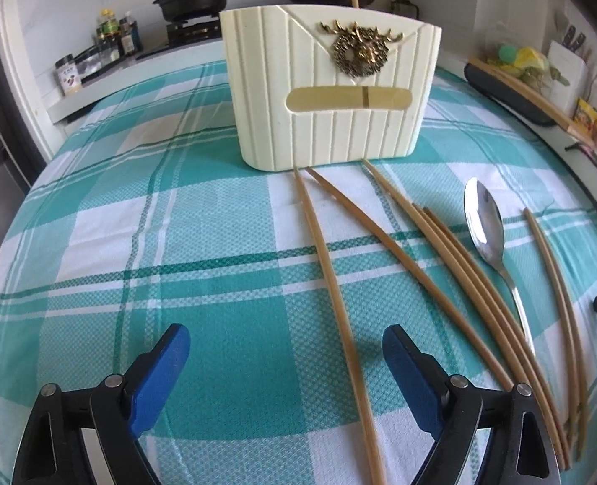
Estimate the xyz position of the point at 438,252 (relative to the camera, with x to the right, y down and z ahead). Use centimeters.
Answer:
(8.9, 0.6, 14.8)

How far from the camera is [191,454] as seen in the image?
0.264ft

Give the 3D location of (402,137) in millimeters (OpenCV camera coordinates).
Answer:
(87, -88, 192)

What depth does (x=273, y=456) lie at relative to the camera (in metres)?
0.083

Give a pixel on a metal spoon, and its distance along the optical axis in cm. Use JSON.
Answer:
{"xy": [490, 237], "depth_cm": 14.5}

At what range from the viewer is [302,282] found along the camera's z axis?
138 millimetres

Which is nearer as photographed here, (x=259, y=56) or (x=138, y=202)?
(x=259, y=56)

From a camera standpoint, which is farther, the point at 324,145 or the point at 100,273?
the point at 324,145

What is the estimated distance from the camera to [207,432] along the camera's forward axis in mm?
88

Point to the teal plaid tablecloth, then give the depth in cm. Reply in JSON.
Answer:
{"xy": [211, 296], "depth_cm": 13.2}

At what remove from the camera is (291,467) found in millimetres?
80

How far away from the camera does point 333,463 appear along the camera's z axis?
3.18 inches

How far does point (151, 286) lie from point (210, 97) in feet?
0.971

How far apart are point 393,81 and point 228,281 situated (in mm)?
174

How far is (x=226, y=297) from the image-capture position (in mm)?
132

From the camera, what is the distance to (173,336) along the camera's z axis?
0.093 meters

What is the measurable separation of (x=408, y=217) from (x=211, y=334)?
14.5 cm

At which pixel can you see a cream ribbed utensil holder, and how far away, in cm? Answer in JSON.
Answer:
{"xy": [328, 87], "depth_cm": 14.8}

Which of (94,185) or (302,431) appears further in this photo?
(94,185)

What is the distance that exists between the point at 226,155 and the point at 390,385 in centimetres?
20.9
